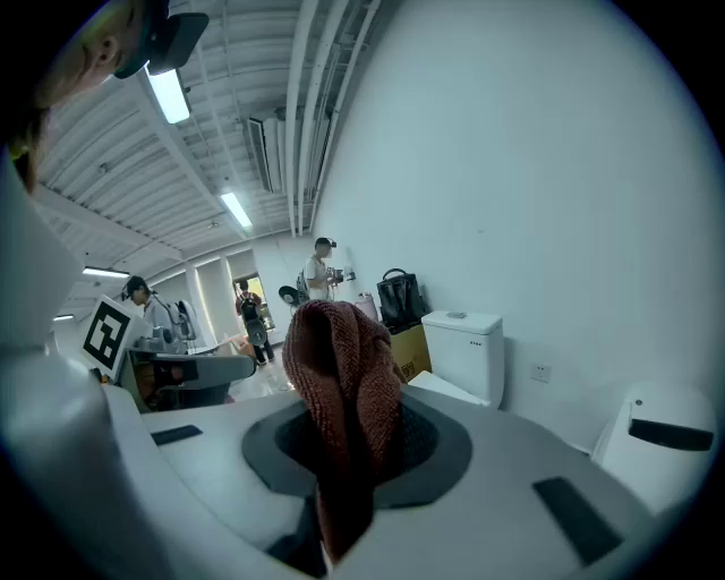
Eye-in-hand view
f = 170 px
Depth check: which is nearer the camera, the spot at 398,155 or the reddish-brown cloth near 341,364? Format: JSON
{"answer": "reddish-brown cloth near 341,364"}
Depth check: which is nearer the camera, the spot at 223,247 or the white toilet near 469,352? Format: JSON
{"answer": "white toilet near 469,352"}
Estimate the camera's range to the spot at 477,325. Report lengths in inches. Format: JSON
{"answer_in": 21.6}
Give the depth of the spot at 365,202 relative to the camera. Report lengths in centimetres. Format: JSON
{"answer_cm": 141.3}
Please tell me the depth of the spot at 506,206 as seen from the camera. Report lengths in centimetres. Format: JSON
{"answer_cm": 48.3}
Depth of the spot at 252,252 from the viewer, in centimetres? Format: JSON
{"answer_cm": 352.7}
